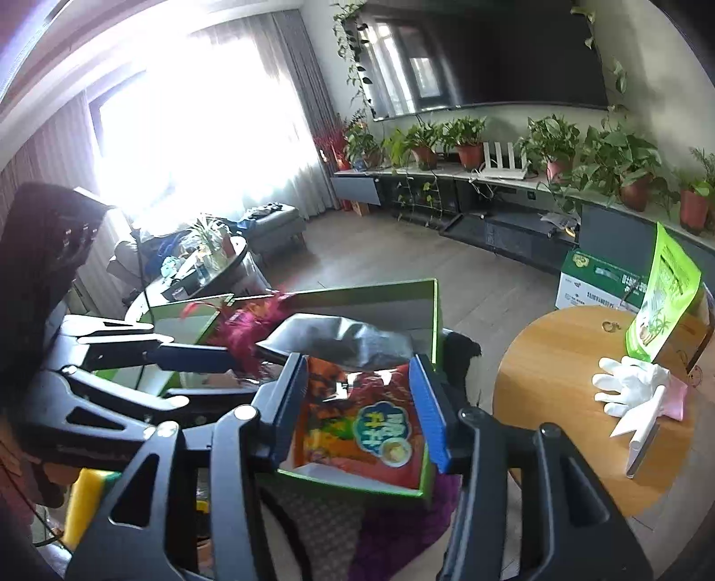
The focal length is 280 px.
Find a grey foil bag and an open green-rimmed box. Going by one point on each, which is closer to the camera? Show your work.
Grey foil bag: pixel (340, 340), depth ≈ 25.5 cm
Open green-rimmed box: pixel (358, 292), depth ≈ 30.2 cm
Compare the depths: 25.5 < 30.2
Closer: grey foil bag
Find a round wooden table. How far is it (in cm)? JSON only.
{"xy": [559, 358], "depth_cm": 33.1}
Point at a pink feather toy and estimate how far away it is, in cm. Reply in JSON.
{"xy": [250, 326], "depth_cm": 28.9}
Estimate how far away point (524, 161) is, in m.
1.017
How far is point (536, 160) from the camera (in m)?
0.862
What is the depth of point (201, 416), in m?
0.097
